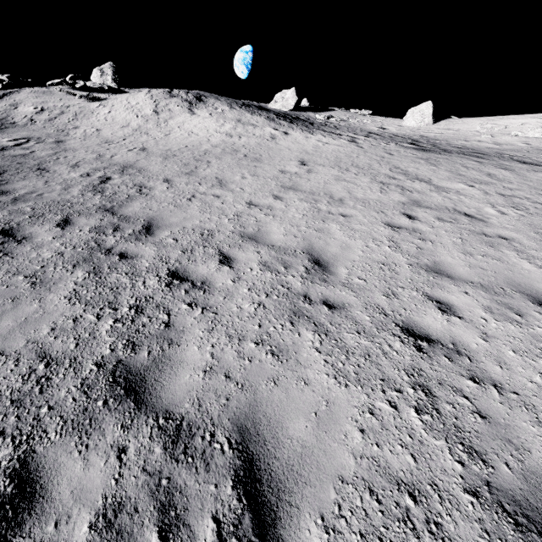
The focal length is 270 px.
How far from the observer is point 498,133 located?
22438mm

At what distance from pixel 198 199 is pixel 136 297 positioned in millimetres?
4856

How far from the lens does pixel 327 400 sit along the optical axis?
10.4 feet

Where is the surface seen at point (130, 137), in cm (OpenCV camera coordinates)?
(-823, -783, 1591)

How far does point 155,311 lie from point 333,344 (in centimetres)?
273

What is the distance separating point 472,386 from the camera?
3.46 m

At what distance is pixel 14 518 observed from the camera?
2.11m

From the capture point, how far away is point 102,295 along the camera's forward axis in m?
4.38

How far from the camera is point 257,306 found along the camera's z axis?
4453 mm

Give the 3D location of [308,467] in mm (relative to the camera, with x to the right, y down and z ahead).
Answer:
(358, 1864, 2576)

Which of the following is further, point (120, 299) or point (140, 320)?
point (120, 299)

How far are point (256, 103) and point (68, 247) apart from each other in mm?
33273

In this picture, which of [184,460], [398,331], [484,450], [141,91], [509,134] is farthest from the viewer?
[141,91]

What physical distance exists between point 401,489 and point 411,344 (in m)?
1.97

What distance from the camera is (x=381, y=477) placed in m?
2.55

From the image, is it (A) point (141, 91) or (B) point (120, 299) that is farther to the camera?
(A) point (141, 91)

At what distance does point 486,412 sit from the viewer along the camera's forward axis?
317 cm

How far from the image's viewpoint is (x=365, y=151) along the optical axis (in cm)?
1589

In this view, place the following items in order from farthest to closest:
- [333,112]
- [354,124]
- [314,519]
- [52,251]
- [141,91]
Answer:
[333,112], [354,124], [141,91], [52,251], [314,519]

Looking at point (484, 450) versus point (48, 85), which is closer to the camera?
point (484, 450)

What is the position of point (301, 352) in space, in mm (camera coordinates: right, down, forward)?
(424, 1121, 3717)

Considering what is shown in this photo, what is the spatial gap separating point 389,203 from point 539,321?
540cm

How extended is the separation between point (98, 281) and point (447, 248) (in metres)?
7.51
